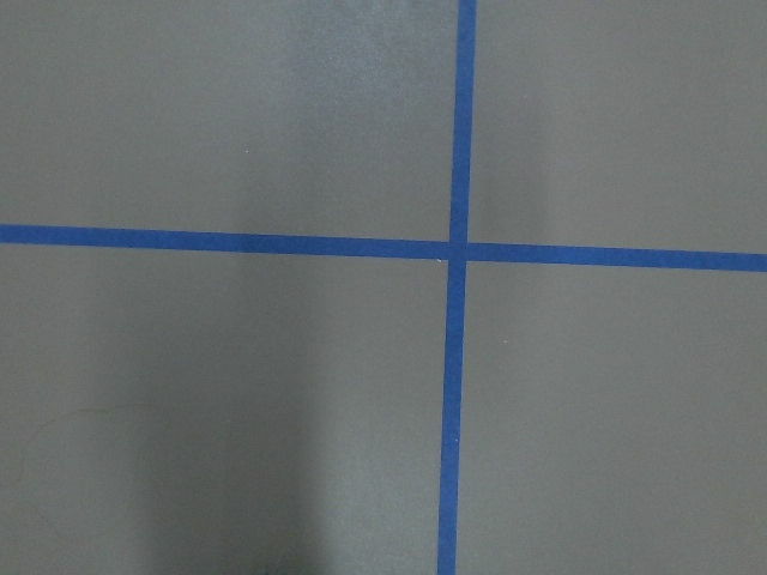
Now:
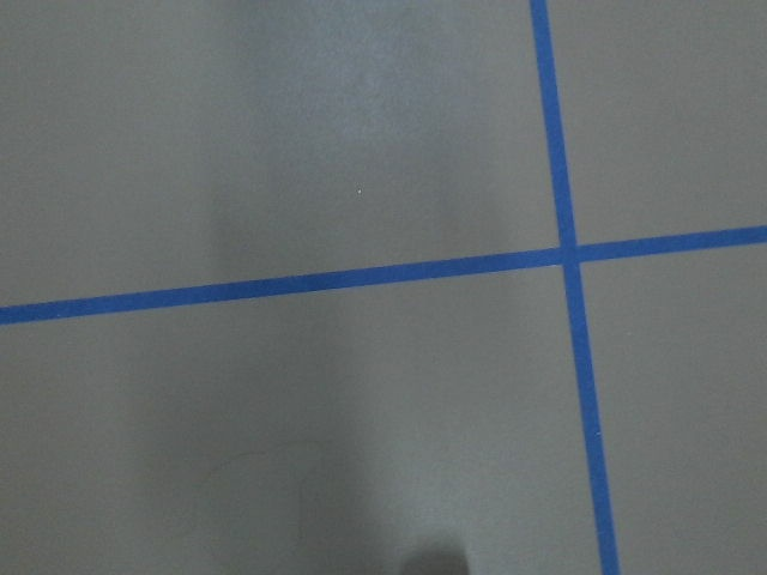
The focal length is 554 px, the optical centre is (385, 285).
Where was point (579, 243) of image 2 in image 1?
[469, 240]
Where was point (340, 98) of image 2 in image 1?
[243, 50]
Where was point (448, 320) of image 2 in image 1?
[321, 300]
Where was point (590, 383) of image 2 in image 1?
[456, 387]
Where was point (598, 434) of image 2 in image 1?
[456, 440]
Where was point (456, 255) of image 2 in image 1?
[339, 234]
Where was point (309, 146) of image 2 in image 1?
[202, 95]
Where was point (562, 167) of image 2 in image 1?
[464, 158]
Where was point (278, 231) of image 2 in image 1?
[156, 180]
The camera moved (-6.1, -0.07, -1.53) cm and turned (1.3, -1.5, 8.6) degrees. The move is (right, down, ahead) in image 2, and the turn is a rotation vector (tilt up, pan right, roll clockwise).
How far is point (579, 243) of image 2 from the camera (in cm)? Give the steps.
Same point in image 1: (469, 240)
Lens distortion: small
With the camera's turn undone = (469, 240) rotated by (-1.3, 1.5, -8.6) degrees = (477, 239)
Shift in x = 477 − 579 = -102 px
Pixels from centre = 477 − 385 = 92 px
Depth = (focal length × move right − pixels from centre × move ahead) ÷ shift = (554 × (-6.1) − 92 × (-1.53)) ÷ (-102) = (-3379.4 − (-140.76)) ÷ (-102) = -3238.64 ÷ (-102) = 31.8 cm
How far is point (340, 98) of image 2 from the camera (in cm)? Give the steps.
Same point in image 1: (243, 50)
Lens distortion: small
With the camera's turn undone = (243, 50) rotated by (-1.3, 1.5, -8.6) degrees = (227, 89)
Shift in x = 227 − 340 = -113 px
Pixels from centre = 227 − 385 = -158 px
Depth = (focal length × move right − pixels from centre × move ahead) ÷ shift = (554 × (-6.1) − (-158) × (-1.53)) ÷ (-113) = (-3379.4 − 241.74) ÷ (-113) = -3621.14 ÷ (-113) = 32.0 cm
